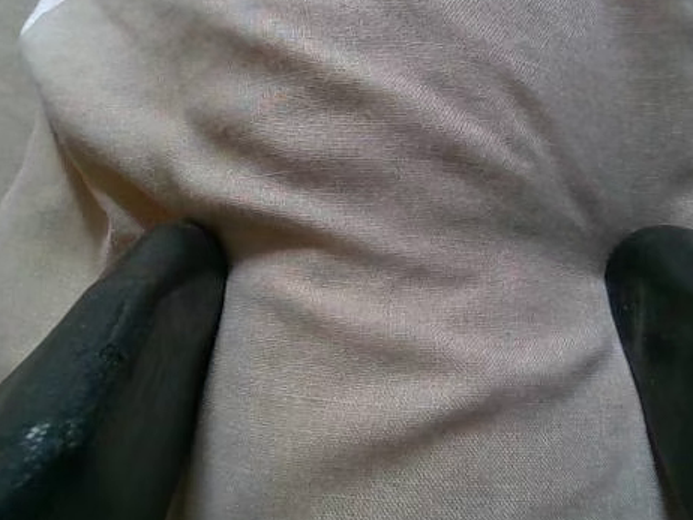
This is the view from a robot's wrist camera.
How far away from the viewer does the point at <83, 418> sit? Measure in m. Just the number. 0.059
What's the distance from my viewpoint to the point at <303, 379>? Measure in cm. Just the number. 8.0
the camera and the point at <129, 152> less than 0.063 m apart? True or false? False
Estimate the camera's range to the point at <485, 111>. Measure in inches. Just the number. 3.1
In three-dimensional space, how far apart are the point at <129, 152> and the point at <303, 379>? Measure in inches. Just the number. 1.8
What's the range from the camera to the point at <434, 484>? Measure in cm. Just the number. 7.6
